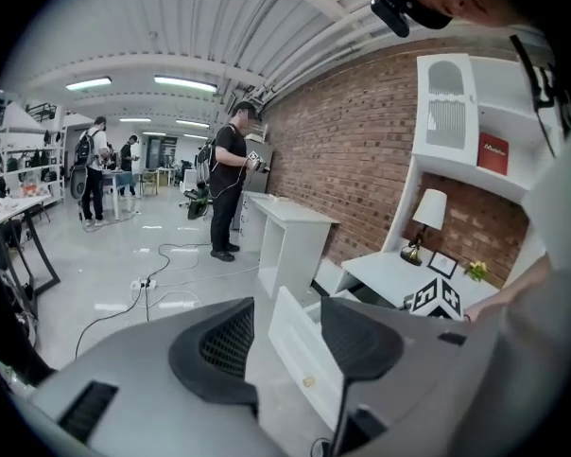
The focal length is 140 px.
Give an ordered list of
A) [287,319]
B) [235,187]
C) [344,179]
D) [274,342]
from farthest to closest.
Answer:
[235,187] → [344,179] → [274,342] → [287,319]

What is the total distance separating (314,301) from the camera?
4.219 ft

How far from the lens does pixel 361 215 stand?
106.4cm

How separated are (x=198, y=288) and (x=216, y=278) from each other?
204 millimetres

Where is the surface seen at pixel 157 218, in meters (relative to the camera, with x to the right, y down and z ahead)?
(-2.400, -0.192, 2.164)

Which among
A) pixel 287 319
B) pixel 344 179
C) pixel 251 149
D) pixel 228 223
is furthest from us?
pixel 251 149

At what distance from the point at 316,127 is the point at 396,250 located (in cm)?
154.3

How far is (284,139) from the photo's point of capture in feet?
6.698

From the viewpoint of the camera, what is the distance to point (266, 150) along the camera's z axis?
7.079ft

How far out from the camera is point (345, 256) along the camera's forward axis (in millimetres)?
1194

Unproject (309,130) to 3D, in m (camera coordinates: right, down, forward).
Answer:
(0.295, -1.221, 1.552)

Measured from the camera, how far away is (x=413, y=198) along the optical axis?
679 millimetres

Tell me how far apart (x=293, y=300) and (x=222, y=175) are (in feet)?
4.244

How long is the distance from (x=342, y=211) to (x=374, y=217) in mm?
305

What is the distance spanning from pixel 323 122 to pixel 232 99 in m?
2.645

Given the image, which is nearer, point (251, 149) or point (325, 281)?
point (325, 281)

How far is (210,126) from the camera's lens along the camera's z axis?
12.754 feet

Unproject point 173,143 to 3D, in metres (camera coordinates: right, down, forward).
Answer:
(-3.874, -2.930, 3.767)

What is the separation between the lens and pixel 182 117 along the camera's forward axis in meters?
3.418

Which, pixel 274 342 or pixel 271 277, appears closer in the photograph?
pixel 274 342

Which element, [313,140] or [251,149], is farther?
[251,149]

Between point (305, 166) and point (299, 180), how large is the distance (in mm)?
198

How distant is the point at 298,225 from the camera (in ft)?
3.357
